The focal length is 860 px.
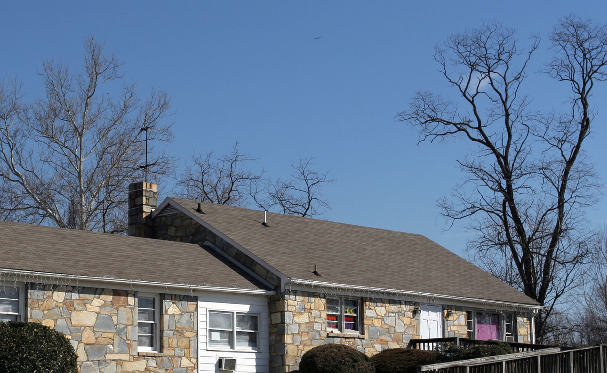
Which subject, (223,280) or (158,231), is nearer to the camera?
(223,280)

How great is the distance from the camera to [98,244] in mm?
21753

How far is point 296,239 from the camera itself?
1062 inches

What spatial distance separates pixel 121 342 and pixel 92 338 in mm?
769

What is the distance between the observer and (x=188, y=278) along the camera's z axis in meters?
20.7

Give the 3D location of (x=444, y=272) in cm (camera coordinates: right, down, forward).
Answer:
(482, 295, 2982)

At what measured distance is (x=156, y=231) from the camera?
2693 centimetres

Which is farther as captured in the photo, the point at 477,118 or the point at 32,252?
the point at 477,118

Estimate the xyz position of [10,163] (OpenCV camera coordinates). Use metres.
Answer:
(-12.37, -0.99, 35.81)

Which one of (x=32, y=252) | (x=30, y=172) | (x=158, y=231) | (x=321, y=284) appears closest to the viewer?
(x=32, y=252)

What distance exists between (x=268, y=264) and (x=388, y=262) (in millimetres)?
6648

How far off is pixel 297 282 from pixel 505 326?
10.5m

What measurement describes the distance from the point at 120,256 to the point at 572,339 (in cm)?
3578

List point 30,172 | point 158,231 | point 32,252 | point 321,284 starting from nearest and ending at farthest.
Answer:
point 32,252 → point 321,284 → point 158,231 → point 30,172

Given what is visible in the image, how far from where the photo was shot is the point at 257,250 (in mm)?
23821

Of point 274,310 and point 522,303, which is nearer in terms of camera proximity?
point 274,310

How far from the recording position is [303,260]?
24416mm

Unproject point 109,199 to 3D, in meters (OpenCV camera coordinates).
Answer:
(-8.34, 0.55, 36.71)

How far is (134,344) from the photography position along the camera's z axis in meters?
19.2

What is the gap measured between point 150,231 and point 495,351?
11.2 meters

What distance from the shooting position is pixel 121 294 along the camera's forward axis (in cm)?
1934

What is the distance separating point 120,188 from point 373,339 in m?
16.6

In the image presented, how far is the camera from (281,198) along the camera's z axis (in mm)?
44236
